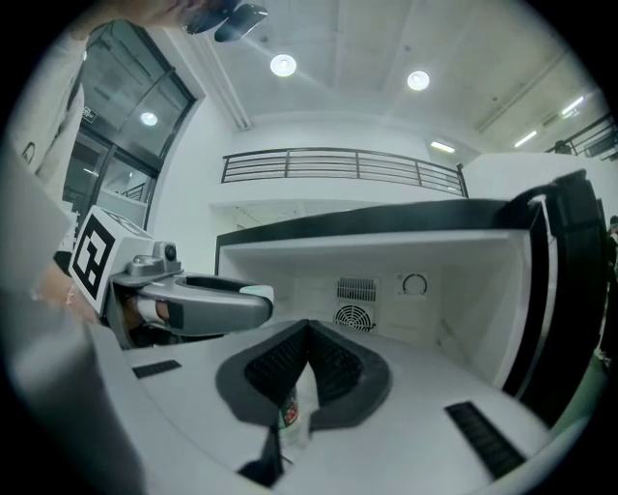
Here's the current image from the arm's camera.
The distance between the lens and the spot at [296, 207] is 3.72 metres.
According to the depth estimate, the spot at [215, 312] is 0.09 metres from the camera.
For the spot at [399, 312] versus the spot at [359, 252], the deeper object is the spot at [399, 312].
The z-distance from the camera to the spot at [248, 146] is 3.02 metres.
